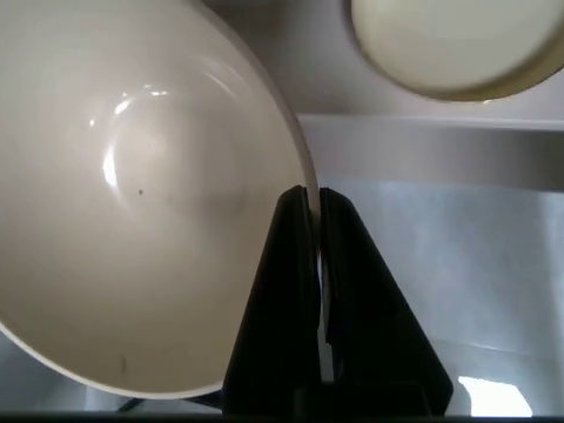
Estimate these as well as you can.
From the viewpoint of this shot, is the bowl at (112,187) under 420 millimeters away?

yes

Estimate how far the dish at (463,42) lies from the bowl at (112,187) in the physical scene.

approximately 238 millimeters

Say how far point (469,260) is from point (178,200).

approximately 568 millimeters

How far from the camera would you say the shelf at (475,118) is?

approximately 254 millimeters

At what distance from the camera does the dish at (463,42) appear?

approximately 252 millimeters

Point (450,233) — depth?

approximately 642 millimeters

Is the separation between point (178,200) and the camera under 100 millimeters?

no

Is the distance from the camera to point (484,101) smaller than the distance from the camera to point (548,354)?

yes

